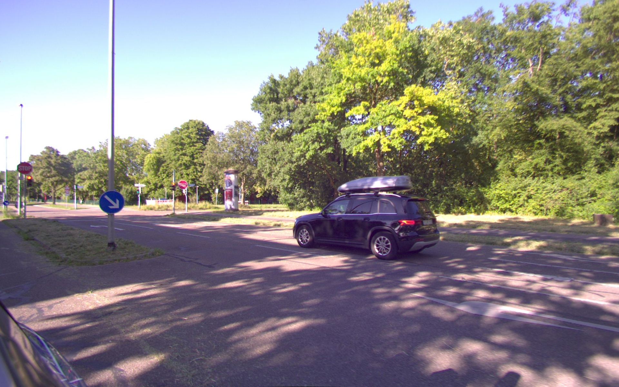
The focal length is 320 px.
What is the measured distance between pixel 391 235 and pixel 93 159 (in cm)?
7461

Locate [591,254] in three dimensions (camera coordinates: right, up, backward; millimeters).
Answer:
(7915, -1668, -8867)

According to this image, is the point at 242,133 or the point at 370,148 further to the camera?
the point at 242,133

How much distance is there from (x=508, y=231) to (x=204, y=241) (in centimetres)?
1274

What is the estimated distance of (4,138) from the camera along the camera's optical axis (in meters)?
38.4

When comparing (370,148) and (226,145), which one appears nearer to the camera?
(370,148)

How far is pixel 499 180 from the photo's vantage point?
22052 mm

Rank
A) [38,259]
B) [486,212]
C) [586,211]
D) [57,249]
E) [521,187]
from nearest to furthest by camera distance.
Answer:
[38,259] → [57,249] → [586,211] → [521,187] → [486,212]

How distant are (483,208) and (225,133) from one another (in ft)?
103

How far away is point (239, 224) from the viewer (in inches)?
827

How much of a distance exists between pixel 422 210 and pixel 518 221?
41.5 ft

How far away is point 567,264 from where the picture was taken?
7.43 metres

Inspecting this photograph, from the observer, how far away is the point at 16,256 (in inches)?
326

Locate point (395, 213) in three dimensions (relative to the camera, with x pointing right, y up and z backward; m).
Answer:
(2.25, -0.50, -8.01)

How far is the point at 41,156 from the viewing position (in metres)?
65.2

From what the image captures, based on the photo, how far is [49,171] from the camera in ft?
206

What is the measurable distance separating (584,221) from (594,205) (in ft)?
8.67

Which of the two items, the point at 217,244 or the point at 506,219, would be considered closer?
the point at 217,244

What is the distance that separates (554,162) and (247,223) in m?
20.9

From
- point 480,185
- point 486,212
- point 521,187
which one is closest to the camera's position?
point 521,187

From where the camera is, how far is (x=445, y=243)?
7.51 m

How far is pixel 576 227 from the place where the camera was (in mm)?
13307

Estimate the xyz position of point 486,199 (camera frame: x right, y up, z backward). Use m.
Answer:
(12.54, -0.48, -22.23)
